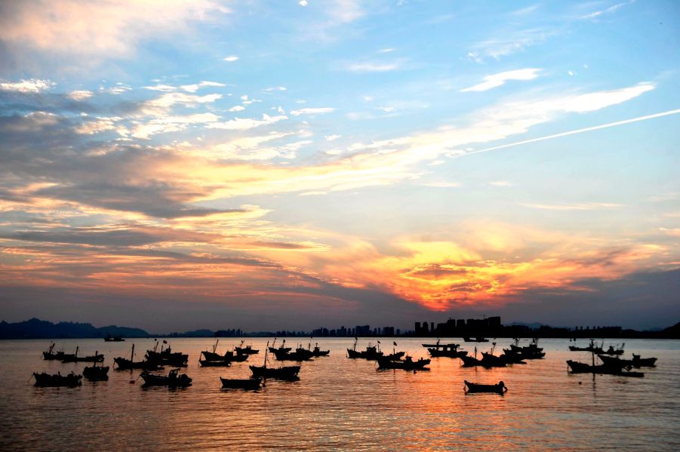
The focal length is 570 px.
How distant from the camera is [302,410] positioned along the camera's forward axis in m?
66.5

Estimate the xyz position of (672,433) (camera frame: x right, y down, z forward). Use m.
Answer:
(30.83, 19.27, 52.88)

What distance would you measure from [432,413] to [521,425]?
1091 centimetres

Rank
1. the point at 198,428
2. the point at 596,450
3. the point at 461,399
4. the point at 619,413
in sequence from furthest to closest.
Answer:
the point at 461,399 > the point at 619,413 > the point at 198,428 > the point at 596,450

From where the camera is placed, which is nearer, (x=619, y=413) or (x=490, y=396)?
(x=619, y=413)

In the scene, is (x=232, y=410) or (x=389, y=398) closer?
(x=232, y=410)

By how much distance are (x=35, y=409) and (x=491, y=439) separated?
52.6 meters

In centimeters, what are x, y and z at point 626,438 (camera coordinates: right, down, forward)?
(2559, 1892, 5081)

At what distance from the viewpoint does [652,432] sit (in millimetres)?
53625

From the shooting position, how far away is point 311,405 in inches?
2766

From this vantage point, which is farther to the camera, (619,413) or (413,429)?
(619,413)

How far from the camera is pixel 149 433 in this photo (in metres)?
52.5

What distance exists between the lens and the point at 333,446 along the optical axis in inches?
1852

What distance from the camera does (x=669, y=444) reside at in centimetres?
4850

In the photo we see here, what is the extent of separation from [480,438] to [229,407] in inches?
1220

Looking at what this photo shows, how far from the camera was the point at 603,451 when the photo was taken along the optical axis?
4572cm

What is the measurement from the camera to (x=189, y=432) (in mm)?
52500

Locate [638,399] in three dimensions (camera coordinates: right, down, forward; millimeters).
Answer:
(40314, 23415, 76812)

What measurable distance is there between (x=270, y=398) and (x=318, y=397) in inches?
263

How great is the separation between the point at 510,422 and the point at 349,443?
1962 centimetres

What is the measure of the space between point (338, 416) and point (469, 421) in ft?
45.7

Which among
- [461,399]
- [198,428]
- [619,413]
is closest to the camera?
[198,428]

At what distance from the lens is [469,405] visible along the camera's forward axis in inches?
2781
